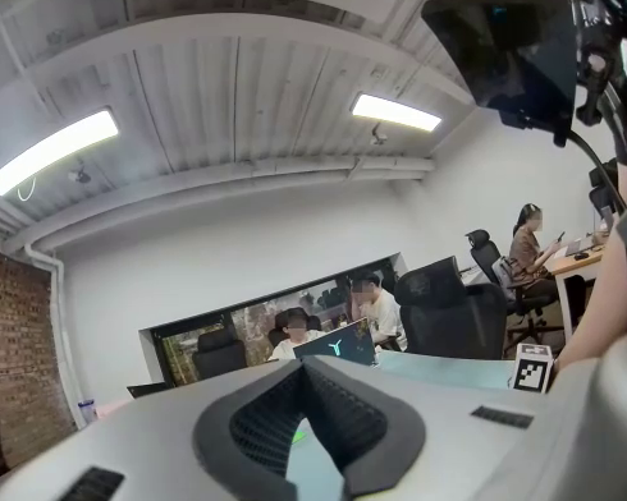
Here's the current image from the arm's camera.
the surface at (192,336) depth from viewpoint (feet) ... 5.4
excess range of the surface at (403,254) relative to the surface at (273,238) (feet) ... 1.9
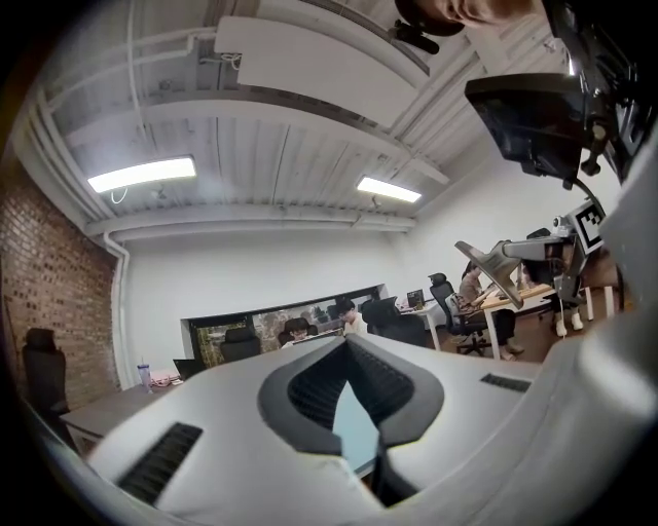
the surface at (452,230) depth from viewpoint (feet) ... 7.4
